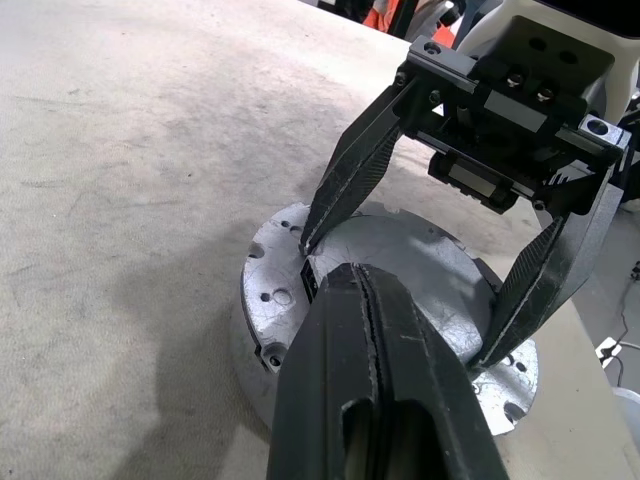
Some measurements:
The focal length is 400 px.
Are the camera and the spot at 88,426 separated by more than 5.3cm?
yes
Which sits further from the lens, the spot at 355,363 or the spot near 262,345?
the spot near 262,345
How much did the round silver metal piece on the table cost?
I can't tell its cost from the photo.
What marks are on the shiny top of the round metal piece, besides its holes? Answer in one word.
Scratches
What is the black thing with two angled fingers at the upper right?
It is a robot gripper.
